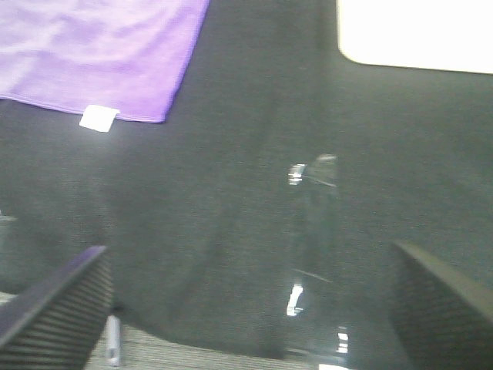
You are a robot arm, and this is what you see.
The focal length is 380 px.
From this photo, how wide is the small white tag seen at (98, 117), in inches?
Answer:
1.4 in.
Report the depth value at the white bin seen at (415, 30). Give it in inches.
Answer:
20.0 in.
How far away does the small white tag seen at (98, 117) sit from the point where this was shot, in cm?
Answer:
41.9 cm.
